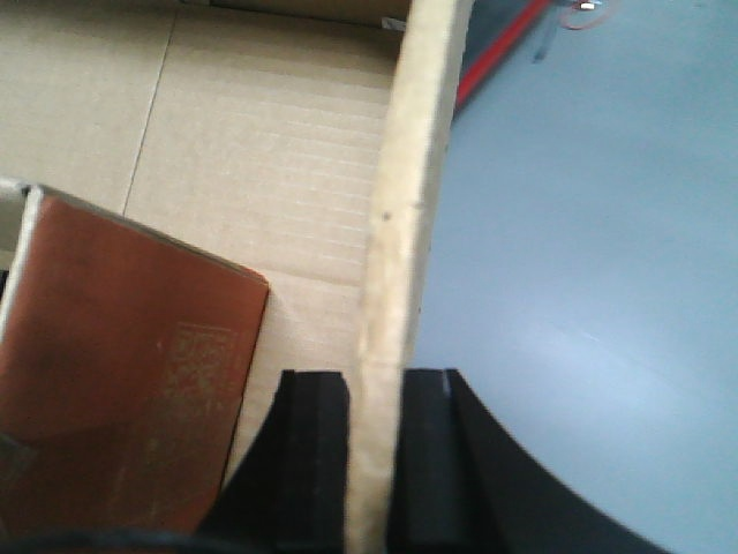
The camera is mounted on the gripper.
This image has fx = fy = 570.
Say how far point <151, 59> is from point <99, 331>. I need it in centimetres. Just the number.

22.2

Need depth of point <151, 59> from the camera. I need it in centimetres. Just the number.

31.4

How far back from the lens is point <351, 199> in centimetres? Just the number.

28.5

